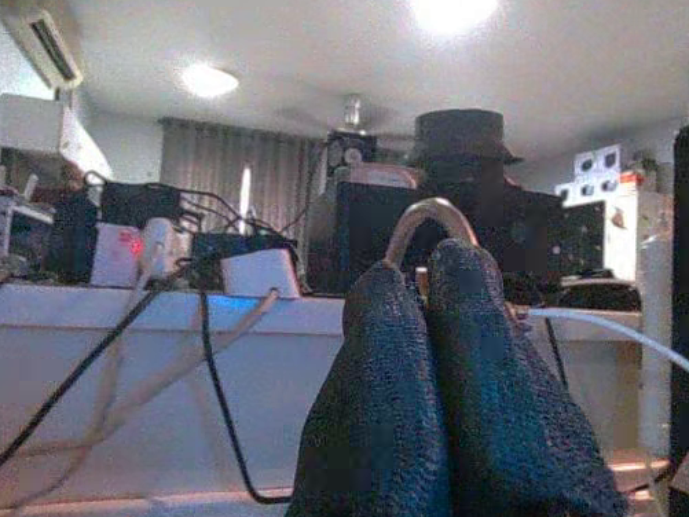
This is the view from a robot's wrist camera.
Relative to the camera, the spot at (495, 400) sits at a depth of 6 cm.
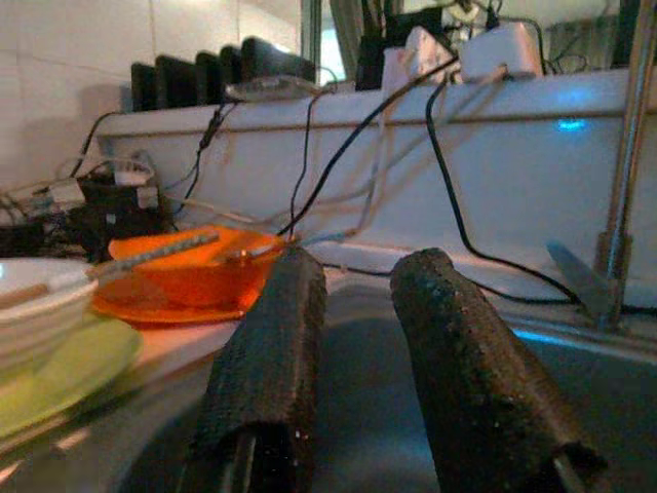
Relative to the camera, the spot at (69, 366) sits at a depth of 28 cm.
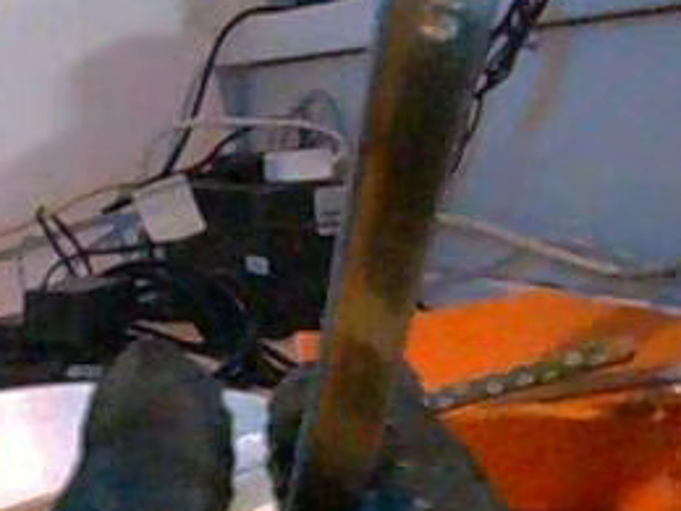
Relative to the camera, the spot at (72, 195) sits at a depth of 85 cm.
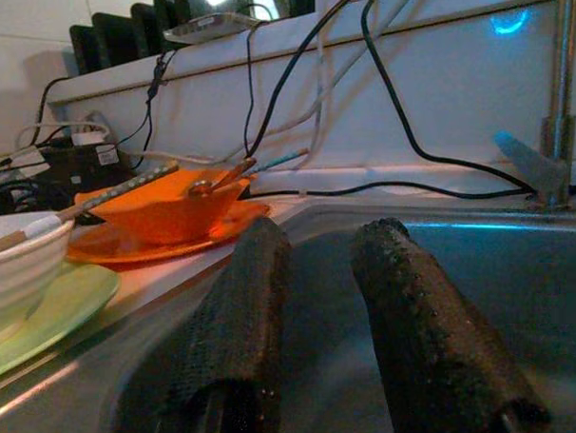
Relative to the camera, the spot at (54, 309) sits at a depth of 27 cm.
